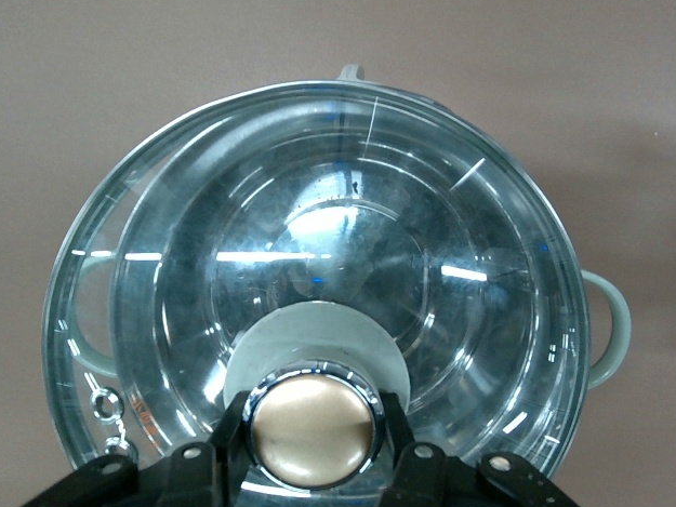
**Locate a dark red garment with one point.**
not in this picture

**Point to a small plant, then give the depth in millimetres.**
not in this picture

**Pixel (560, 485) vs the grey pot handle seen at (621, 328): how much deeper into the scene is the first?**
144mm

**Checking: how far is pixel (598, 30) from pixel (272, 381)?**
354mm

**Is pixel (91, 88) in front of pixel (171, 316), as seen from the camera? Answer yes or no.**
no

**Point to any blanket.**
no blanket in this image

